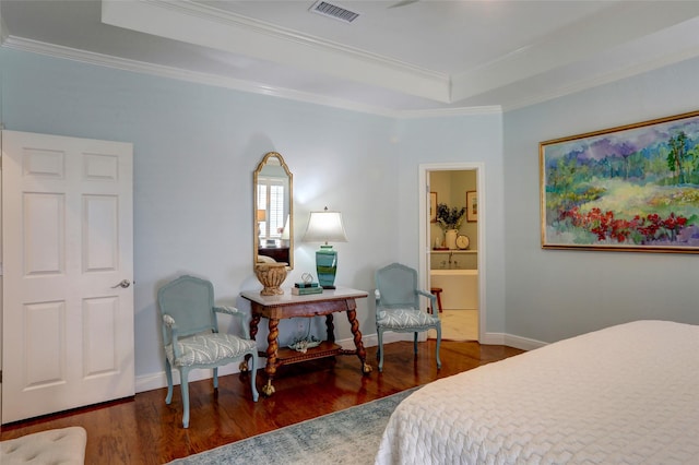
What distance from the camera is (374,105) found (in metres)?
4.49

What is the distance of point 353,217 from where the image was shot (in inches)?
177

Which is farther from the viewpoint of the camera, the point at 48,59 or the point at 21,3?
the point at 48,59

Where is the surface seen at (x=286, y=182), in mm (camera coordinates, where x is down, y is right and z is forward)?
(-473, -598, 4004)

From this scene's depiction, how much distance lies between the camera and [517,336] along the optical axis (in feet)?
14.6

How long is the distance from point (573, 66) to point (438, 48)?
43.5 inches

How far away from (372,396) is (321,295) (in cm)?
91

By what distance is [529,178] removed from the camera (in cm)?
435

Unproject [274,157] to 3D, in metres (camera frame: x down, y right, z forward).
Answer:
(-0.70, -0.70, 3.92)

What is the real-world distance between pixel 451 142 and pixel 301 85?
1.81 metres

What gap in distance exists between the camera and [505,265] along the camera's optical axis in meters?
4.60

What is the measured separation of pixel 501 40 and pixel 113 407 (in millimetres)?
4098

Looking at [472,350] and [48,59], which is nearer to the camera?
[48,59]

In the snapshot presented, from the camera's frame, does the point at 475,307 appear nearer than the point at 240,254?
No

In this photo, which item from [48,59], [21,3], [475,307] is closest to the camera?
[21,3]

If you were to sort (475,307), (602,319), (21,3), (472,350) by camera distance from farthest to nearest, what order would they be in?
(475,307) → (472,350) → (602,319) → (21,3)

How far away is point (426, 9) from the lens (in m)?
2.97

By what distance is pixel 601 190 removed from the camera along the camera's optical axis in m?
3.73

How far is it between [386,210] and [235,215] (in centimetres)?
173

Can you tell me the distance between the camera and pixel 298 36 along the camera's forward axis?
3338 millimetres

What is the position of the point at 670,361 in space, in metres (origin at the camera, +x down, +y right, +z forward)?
(0.52, 1.30, 1.70)

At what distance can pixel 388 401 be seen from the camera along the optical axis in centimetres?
306

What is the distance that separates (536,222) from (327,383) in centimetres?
263
